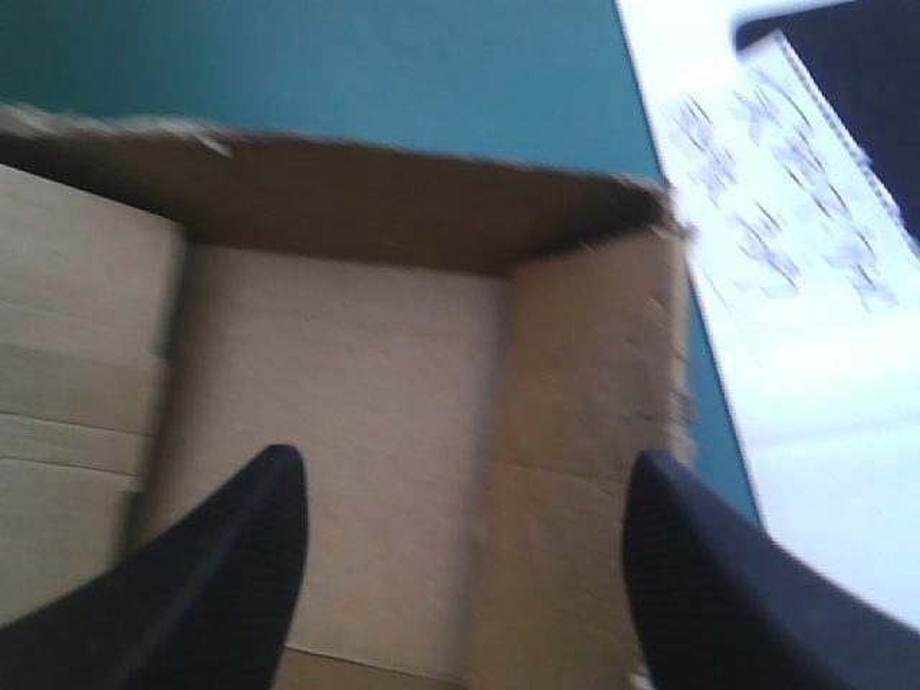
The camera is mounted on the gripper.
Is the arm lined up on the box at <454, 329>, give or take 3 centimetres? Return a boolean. False
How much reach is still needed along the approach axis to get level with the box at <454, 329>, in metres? 0.183
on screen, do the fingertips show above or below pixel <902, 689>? Above
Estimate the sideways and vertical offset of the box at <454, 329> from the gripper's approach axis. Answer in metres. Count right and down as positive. (-0.004, 0.043)
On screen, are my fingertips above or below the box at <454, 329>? Below
